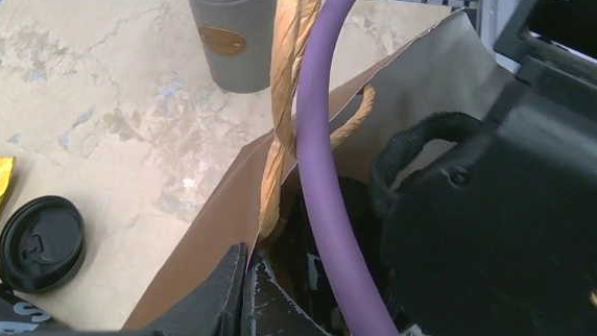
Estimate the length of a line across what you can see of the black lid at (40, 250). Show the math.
True size ≈ 10.3 cm
Edges: (40, 197), (40, 291)
Apparent size = 291 − 197 = 94 px
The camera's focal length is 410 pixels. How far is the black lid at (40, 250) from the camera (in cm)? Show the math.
Depth = focal length × true size ÷ apparent size = 410 × 10.3 ÷ 94 = 44.9 cm
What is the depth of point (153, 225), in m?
0.454
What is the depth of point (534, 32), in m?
0.142
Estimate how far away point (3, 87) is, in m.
0.575
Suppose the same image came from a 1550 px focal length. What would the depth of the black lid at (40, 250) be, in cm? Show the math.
Depth = focal length × true size ÷ apparent size = 1550 × 10.3 ÷ 94 = 169.8 cm
